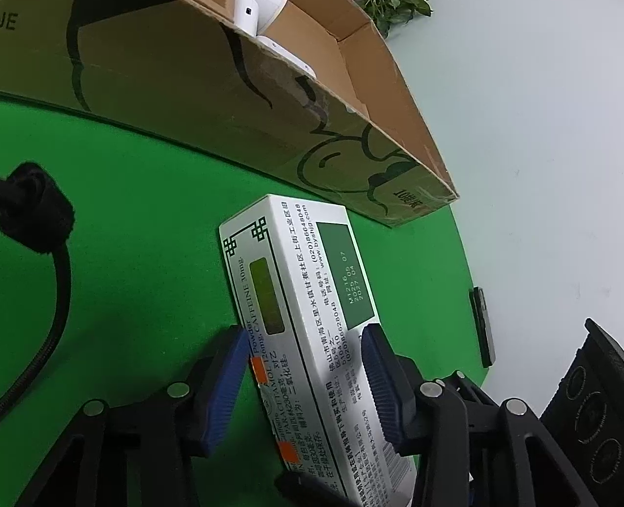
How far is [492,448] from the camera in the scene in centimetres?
6.1

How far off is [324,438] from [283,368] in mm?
35

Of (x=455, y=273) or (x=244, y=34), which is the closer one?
(x=244, y=34)

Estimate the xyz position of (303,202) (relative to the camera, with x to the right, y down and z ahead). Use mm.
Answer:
(-4, -23, 132)

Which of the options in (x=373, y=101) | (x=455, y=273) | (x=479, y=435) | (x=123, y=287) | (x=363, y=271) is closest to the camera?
(x=479, y=435)

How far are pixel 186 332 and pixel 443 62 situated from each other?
3.180 ft

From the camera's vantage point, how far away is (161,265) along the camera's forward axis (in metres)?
0.11

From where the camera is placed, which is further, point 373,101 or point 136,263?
point 373,101

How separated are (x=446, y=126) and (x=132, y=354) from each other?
842mm

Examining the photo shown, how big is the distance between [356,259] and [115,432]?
0.13m

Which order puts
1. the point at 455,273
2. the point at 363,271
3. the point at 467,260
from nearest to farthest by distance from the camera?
the point at 363,271, the point at 455,273, the point at 467,260

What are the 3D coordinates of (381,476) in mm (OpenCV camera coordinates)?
(34, 107, 113)

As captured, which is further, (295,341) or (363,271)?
(363,271)

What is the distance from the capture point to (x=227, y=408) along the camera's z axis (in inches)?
3.21

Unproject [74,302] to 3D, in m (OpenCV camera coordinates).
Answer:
(-0.082, 0.017, 0.079)

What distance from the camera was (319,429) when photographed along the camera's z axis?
0.11 m

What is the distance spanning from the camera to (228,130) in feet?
0.43

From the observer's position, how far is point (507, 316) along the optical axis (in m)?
0.57

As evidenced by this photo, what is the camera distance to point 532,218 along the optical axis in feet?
1.81

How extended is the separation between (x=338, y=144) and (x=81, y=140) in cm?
12.9

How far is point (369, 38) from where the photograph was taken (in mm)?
362

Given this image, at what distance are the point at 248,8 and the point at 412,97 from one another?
232 millimetres

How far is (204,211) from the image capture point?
13.5 centimetres
